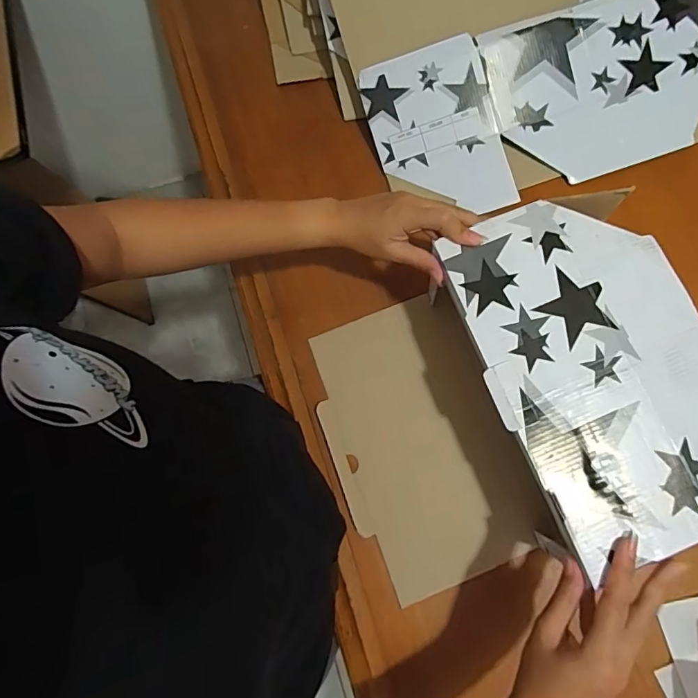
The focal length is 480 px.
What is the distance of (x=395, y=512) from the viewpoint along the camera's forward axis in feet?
1.60

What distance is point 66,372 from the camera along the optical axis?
20.7 centimetres

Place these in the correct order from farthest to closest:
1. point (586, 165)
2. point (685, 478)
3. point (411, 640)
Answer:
1. point (586, 165)
2. point (411, 640)
3. point (685, 478)

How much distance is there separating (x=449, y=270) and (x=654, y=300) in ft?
0.55

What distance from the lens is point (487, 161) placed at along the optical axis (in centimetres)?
53.0

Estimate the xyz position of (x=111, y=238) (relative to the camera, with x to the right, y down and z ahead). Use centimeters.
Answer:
(-17.5, -8.5, 37.0)

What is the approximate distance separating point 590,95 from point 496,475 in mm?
441

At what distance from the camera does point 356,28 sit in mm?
540

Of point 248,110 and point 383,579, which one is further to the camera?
point 248,110

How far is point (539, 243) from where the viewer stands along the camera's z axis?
37.1 centimetres

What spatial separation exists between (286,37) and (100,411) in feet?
1.92

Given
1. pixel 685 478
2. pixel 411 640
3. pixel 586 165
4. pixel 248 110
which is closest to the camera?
pixel 685 478

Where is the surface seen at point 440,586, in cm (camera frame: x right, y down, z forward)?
(9.0, 22.3, 47.0)

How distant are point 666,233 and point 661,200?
0.127 ft

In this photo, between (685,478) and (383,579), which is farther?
(383,579)

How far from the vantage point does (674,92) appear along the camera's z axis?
0.49m

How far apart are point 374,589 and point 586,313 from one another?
1.068 ft

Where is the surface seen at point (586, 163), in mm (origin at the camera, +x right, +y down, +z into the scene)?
(280, -217, 512)

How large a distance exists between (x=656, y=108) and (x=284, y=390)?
53.6cm

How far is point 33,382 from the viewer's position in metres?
0.20

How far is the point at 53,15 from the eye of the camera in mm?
884

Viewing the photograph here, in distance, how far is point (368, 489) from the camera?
0.49 meters
